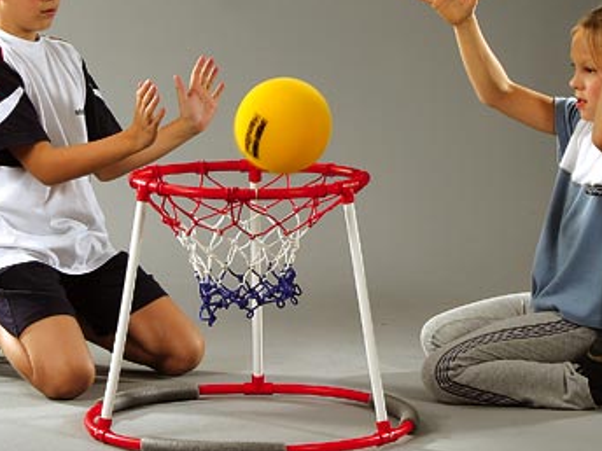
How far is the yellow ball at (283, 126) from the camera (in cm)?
374.8
